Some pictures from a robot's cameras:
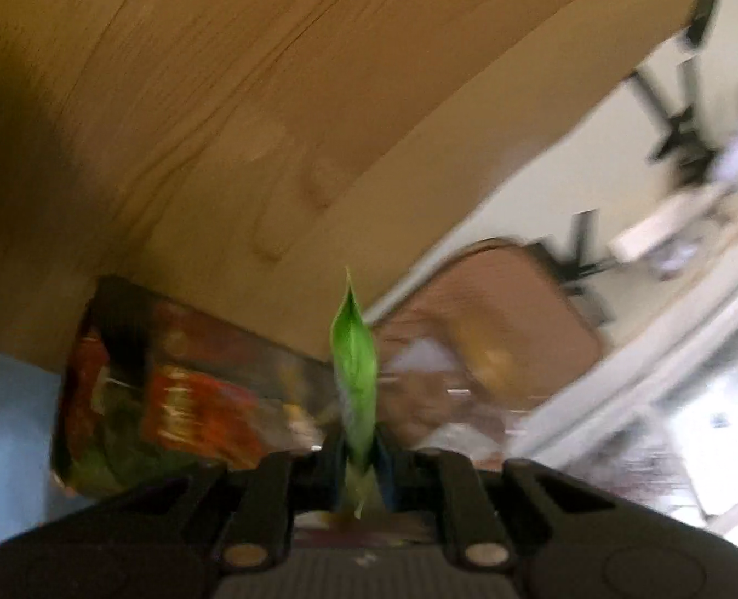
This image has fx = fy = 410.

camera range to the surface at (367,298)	0.318 m
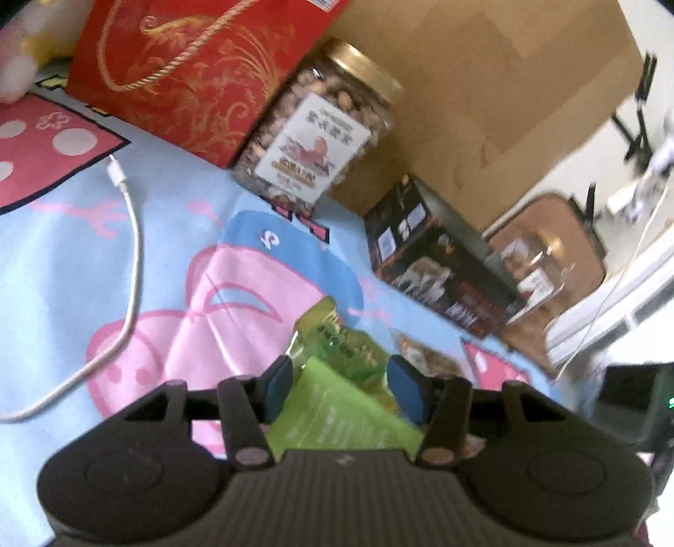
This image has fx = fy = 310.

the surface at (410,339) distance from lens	0.274 m
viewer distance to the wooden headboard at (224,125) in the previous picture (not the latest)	0.195 m
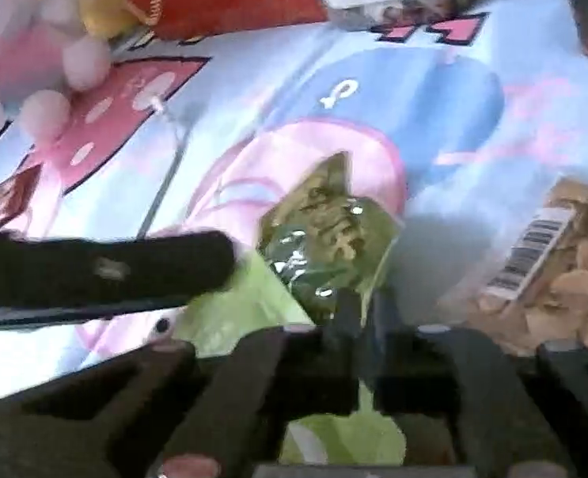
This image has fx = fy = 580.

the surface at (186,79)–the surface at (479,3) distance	0.206 m
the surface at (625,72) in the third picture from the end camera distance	0.225 m
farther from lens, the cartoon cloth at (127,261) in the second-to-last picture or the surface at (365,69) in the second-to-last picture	the surface at (365,69) in the second-to-last picture
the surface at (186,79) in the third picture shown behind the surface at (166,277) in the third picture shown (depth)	0.230 m
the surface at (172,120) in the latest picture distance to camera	0.349 m
